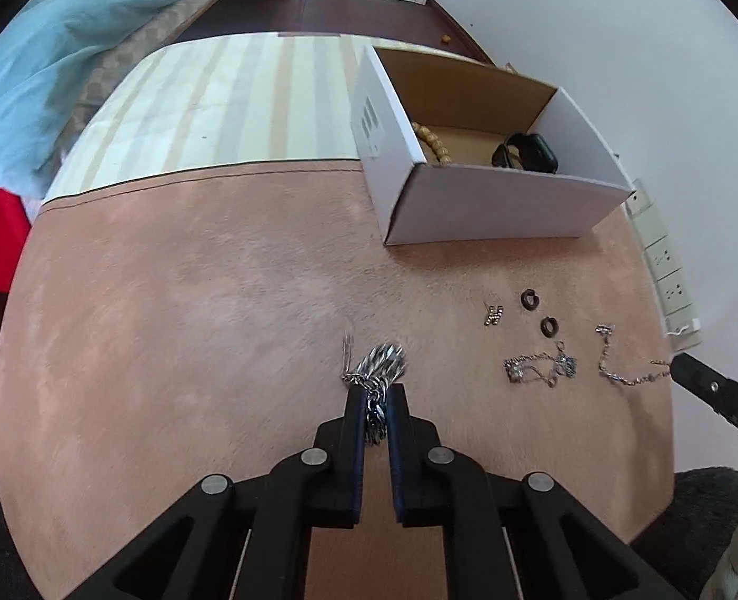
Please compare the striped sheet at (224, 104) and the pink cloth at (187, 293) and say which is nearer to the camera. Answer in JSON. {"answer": "pink cloth"}
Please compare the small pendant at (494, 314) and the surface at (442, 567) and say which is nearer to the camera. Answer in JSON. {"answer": "surface at (442, 567)"}
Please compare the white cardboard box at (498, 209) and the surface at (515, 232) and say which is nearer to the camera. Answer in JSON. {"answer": "white cardboard box at (498, 209)"}
